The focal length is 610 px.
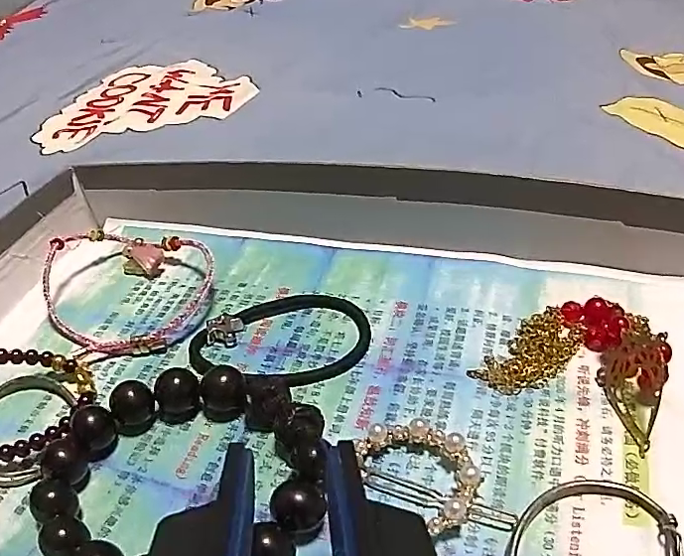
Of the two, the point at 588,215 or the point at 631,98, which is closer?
the point at 588,215

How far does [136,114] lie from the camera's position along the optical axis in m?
0.391

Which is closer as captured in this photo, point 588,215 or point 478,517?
point 478,517

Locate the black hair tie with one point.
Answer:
[283,336]

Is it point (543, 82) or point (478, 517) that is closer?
point (478, 517)

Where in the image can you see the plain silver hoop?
[596, 549]

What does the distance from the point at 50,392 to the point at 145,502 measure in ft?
0.209

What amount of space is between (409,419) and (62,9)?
73.8 cm

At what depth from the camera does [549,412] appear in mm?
174

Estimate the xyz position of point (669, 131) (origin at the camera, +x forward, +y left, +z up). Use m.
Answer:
(0.329, -0.202, 0.091)

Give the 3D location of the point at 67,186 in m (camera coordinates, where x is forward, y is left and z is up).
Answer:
(0.269, 0.130, 0.046)

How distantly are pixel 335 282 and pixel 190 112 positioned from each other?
215mm

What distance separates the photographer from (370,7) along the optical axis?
576 millimetres

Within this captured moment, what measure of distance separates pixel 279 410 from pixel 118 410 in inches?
1.99

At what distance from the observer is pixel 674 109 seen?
35.6 centimetres

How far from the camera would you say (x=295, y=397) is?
0.188 meters

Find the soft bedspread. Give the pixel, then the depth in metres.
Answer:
(491, 82), 0.394 metres

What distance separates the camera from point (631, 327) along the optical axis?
0.630ft

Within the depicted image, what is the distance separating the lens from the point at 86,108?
41.2 cm

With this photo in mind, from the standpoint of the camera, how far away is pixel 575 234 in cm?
22.2
